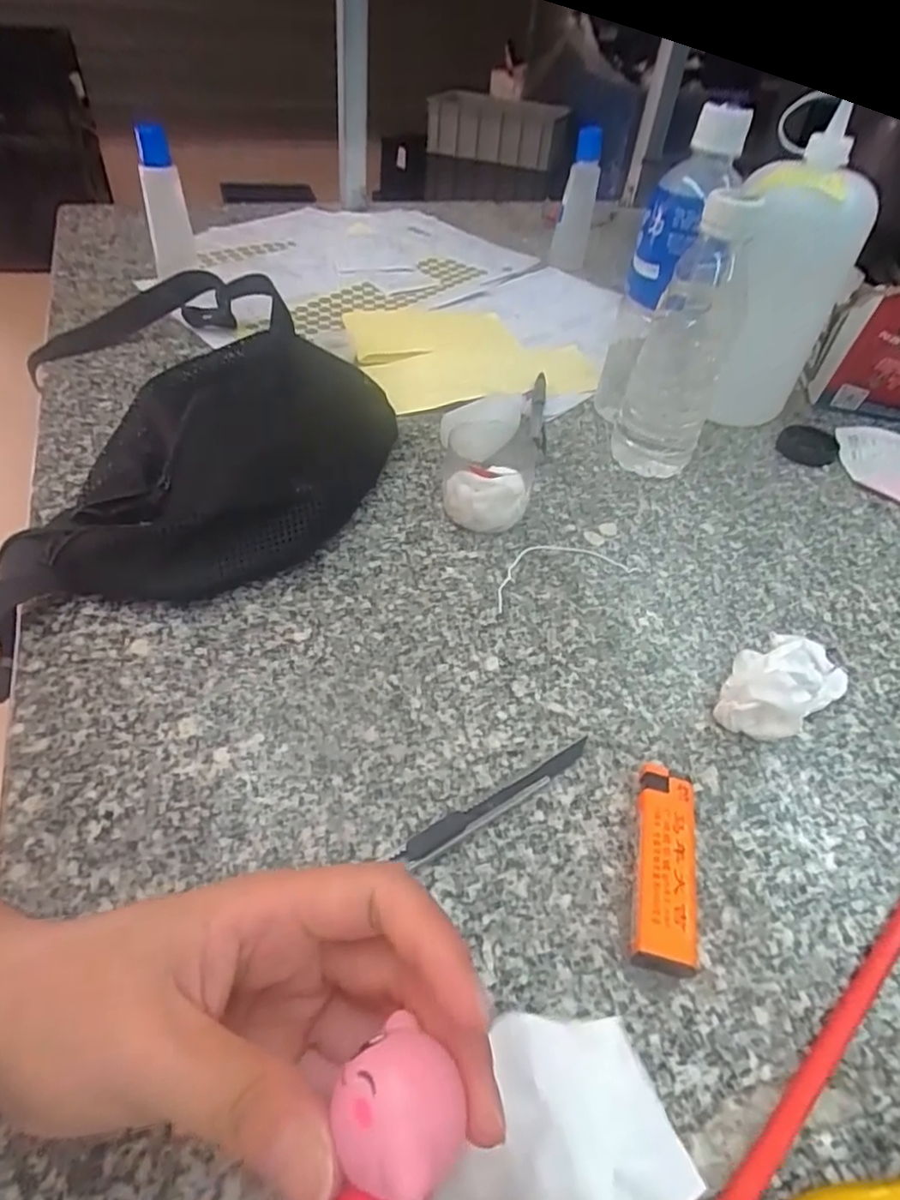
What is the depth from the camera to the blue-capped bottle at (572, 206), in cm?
72.0
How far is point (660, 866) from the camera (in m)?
0.25
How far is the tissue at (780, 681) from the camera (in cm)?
31.6
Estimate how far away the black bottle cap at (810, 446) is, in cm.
50.6
